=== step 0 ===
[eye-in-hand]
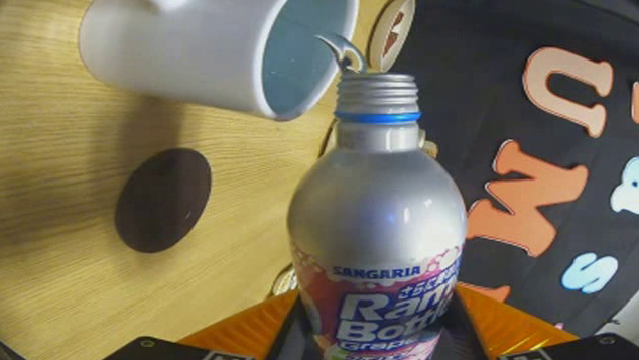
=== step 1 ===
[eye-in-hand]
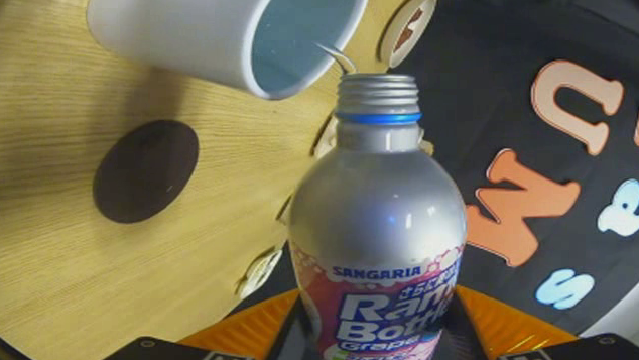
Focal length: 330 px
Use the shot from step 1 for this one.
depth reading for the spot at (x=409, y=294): 10.4 centimeters
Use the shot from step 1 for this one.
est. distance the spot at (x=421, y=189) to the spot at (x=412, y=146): 1.7 centimeters
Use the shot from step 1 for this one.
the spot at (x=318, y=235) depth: 10.4 centimeters
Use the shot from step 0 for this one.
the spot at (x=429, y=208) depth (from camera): 9.4 centimeters
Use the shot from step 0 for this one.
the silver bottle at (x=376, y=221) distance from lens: 9.2 centimeters
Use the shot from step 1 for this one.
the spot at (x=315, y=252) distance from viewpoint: 10.6 centimeters
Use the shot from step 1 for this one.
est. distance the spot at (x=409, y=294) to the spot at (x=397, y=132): 6.4 centimeters
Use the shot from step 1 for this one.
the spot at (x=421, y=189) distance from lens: 9.8 centimeters
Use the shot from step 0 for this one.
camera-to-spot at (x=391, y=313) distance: 10.3 centimeters
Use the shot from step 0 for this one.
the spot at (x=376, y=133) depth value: 9.7 centimeters
